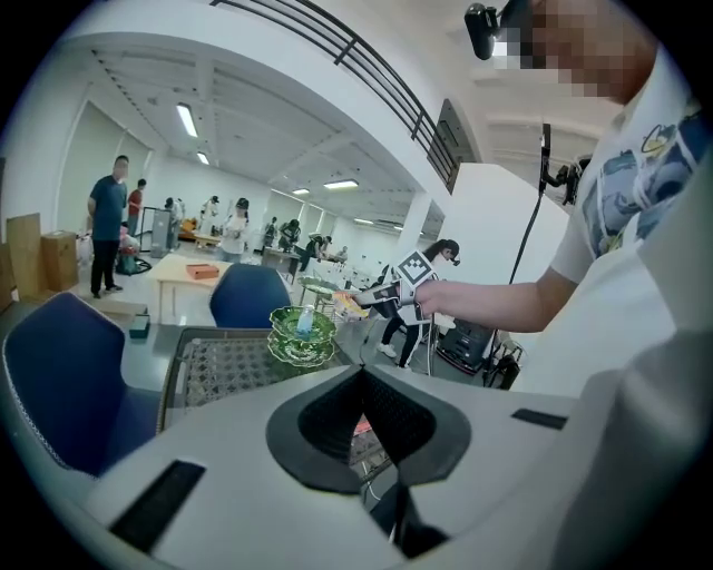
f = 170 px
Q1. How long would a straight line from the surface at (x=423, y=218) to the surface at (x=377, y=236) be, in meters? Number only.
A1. 2.70

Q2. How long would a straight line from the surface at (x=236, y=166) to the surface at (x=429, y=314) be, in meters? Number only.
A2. 6.13

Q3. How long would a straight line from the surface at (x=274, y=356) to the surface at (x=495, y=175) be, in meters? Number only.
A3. 4.33

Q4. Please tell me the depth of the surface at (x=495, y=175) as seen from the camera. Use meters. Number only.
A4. 2.47

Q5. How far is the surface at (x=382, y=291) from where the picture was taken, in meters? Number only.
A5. 0.36

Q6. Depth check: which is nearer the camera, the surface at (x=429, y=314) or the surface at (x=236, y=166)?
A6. surface at (x=429, y=314)

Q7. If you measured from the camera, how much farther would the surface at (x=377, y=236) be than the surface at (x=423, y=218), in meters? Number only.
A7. 2.61

